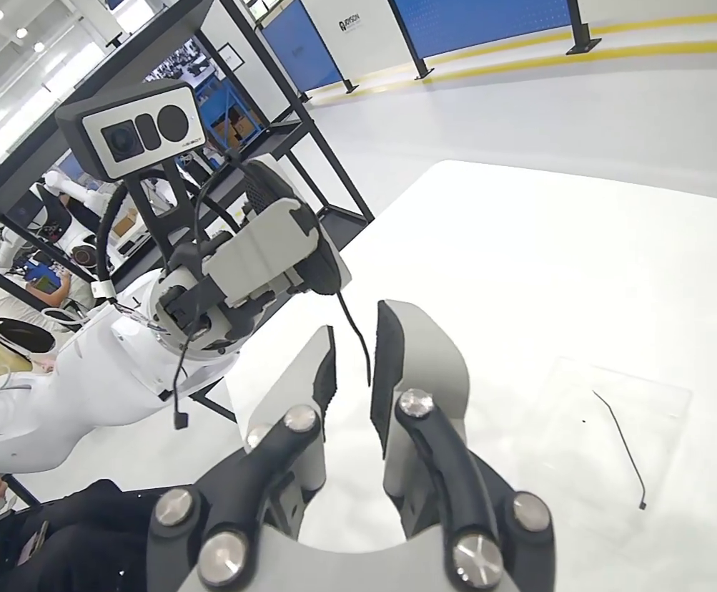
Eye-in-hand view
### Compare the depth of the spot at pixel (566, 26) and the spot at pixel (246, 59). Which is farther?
spot at pixel (246, 59)

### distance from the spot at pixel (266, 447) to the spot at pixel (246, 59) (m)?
4.78

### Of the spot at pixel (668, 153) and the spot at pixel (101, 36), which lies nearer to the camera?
spot at pixel (668, 153)

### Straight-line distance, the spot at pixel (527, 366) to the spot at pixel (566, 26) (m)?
2.53

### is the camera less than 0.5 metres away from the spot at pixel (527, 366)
yep

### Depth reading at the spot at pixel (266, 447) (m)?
0.08

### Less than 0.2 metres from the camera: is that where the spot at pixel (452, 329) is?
nope

